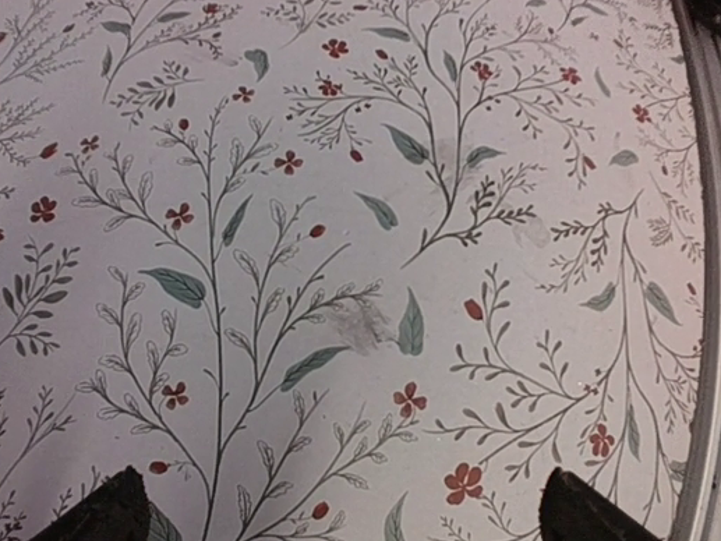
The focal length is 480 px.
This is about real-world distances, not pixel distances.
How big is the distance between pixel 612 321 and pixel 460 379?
9.6cm

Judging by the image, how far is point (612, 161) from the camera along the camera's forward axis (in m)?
0.28

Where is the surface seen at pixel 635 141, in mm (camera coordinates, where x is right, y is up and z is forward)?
(193, 89, 287)

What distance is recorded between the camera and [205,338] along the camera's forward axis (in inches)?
7.98

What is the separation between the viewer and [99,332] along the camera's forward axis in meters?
0.20

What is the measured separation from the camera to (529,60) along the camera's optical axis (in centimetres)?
29.9

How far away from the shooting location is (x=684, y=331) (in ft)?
0.78

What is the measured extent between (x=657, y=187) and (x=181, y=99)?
1.004 ft

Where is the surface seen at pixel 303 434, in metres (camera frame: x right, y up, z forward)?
(-0.024, -0.070, 0.194)

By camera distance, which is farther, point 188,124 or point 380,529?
point 188,124

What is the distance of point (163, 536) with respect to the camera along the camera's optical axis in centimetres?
16.9

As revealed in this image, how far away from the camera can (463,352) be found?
0.22 metres

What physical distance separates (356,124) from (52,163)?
0.17m

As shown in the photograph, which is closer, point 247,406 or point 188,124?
point 247,406

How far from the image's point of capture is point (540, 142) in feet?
0.89

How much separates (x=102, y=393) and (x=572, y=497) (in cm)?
18.9

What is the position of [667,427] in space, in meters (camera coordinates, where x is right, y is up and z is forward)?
(0.170, -0.087, 0.216)

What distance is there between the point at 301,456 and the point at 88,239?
0.15 meters

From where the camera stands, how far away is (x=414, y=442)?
0.20 metres

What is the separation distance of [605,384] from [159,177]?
10.04 inches
